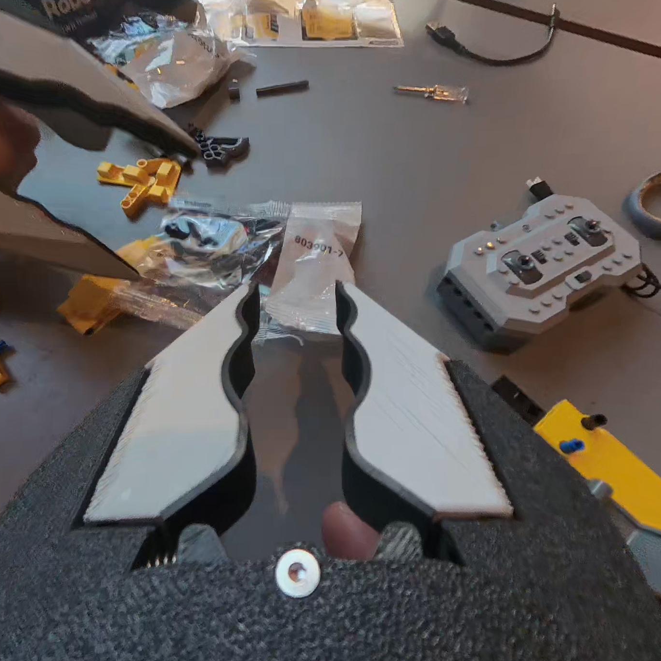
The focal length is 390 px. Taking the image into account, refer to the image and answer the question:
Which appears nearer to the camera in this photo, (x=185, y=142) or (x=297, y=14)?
(x=185, y=142)

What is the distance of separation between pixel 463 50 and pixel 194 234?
30.2 centimetres

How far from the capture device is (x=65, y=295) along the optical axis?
0.707 ft

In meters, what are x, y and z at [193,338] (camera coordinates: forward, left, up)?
(0.101, 0.037, -0.002)

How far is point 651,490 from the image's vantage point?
16.6 centimetres

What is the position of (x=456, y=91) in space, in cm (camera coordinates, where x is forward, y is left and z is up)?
(32.2, -10.0, 19.5)

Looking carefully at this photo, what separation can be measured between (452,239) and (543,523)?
218mm

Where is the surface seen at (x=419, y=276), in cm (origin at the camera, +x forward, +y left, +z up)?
(24.3, -5.3, 3.4)

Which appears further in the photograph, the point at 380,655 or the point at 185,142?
the point at 185,142

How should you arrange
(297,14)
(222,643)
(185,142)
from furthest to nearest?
(297,14)
(185,142)
(222,643)

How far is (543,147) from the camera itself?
0.305 meters

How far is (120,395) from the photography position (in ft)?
0.270

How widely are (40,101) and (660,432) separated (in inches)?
13.14

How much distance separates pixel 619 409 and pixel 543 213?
0.113 metres

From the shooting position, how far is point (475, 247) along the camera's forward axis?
21.4 centimetres

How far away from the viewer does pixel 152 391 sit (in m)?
0.084

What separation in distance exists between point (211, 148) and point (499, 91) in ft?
0.802

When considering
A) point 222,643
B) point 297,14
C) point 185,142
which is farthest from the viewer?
point 297,14

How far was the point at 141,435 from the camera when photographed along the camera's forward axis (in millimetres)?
73

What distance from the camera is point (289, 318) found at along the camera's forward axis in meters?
0.191

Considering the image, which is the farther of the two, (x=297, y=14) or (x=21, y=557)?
(x=297, y=14)

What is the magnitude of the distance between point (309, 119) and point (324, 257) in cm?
15.4

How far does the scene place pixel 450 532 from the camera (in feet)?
0.207
